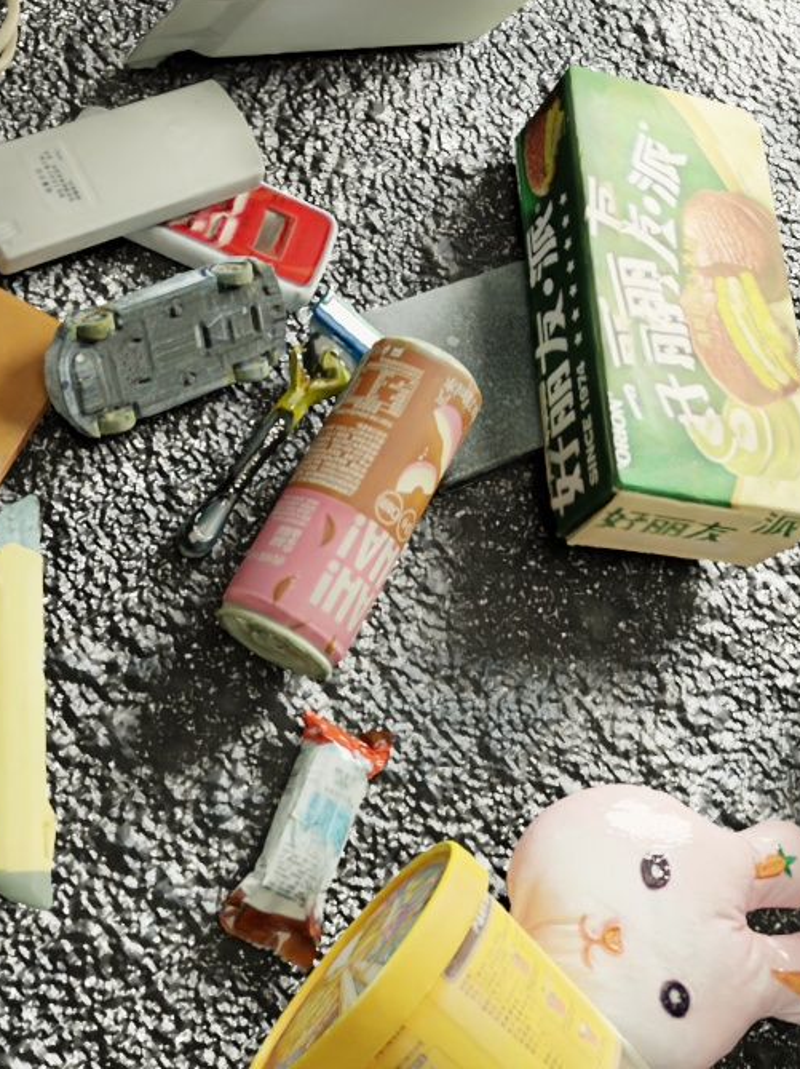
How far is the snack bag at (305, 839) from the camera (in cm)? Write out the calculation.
Opposite edges: (343, 729), (262, 949)
Actual span across the line of sight ≈ 9.7 cm
Span in the image = √((343 - 262)² + (949 - 729)²) = 234 px
Focal length ≈ 1470 px
Depth = focal length × actual span / span in the image = 1470 × 9.7 / 234 = 60.9 cm
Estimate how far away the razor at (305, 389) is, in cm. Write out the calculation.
Opposite edges: (355, 311), (179, 552)
Actual span across the line of sight ≈ 13.6 cm
Span in the image = √((355 - 179)² + (552 - 311)²) = 298 px
Depth = focal length × actual span / span in the image = 1470 × 13.6 / 298 = 67.1 cm
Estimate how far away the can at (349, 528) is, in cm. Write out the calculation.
Opposite edges: (436, 346), (263, 659)
Actual span across the line of sight ≈ 15.5 cm
Span in the image = √((436 - 263)² + (659 - 346)²) = 358 px
Depth = focal length × actual span / span in the image = 1470 × 15.5 / 358 = 63.6 cm
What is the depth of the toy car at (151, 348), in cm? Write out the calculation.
Opposite edges: (47, 393), (283, 304)
Actual span across the line of sight ≈ 11.2 cm
Span in the image = √((283 - 47)² + (393 - 304)²) = 252 px
Depth = focal length × actual span / span in the image = 1470 × 11.2 / 252 = 65.3 cm
